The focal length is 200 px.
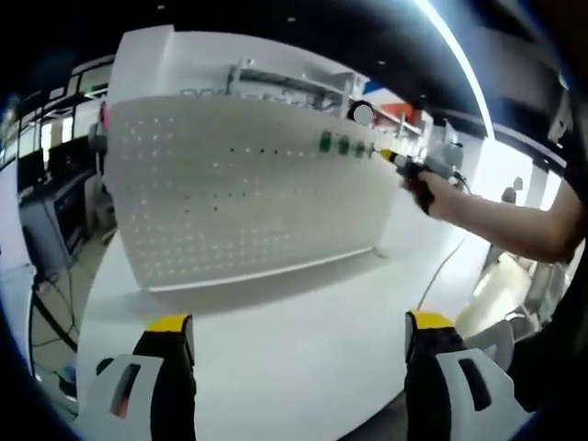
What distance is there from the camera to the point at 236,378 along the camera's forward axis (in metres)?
0.220

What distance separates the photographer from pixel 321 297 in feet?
1.365

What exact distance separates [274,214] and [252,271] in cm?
14.5

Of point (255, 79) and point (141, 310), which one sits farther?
point (255, 79)

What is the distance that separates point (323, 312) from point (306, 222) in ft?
0.656

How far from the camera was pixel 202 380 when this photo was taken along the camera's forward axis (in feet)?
0.657

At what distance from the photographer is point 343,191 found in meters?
0.445

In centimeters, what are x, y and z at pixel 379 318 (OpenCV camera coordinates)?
(18.3, 20.7, 37.0)

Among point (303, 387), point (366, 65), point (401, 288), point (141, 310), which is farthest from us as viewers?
point (366, 65)

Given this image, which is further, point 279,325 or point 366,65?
point 366,65

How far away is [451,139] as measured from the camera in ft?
4.836

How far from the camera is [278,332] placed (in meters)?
0.319

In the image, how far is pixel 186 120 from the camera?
227 millimetres

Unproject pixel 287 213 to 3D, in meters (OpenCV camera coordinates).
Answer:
(-0.020, -0.023, 0.398)

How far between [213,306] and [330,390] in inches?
10.52

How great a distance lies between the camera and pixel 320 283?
455 millimetres

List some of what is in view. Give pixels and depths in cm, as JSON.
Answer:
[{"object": "white table", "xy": [303, 321], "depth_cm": 35.0}]

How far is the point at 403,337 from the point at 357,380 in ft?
0.494
